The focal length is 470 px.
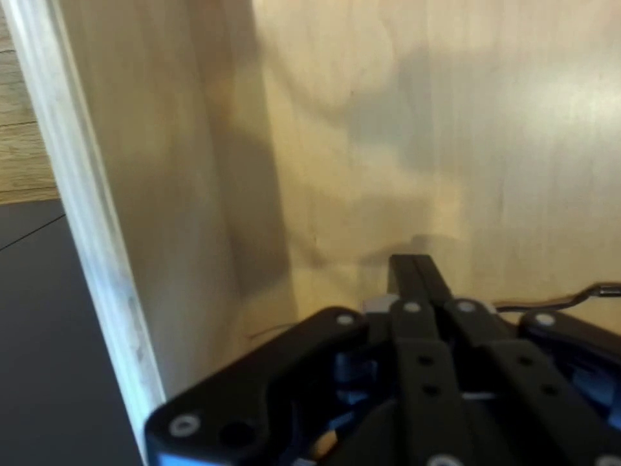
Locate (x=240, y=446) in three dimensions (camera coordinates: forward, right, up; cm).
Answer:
(8.8, -1.3, -4.0)

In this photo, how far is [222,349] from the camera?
0.189m

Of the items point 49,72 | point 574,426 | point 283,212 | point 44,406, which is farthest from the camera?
point 44,406

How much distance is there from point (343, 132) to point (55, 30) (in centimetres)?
10.5

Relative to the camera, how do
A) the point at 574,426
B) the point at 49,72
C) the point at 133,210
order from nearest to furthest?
the point at 574,426, the point at 49,72, the point at 133,210

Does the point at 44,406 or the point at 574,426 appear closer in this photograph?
the point at 574,426

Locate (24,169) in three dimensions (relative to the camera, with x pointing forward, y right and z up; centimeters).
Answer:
(112.5, -66.5, 14.8)

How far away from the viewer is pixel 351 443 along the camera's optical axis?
8.4cm

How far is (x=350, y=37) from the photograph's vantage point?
0.170 meters

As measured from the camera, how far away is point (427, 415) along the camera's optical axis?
7.9cm

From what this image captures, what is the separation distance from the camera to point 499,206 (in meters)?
0.189

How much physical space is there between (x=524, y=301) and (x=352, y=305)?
75 mm

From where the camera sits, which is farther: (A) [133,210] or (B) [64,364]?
(B) [64,364]

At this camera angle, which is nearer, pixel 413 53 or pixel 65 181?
pixel 65 181

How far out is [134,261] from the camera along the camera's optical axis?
0.126m

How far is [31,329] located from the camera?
0.509m

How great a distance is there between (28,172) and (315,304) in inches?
44.81

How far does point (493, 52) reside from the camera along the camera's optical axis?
168 millimetres

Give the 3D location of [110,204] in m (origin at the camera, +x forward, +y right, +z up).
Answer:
(0.117, -0.049, 0.007)

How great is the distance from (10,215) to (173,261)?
995mm

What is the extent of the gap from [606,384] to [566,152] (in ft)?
0.338

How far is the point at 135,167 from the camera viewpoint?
13.0cm

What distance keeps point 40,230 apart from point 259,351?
87.6 cm
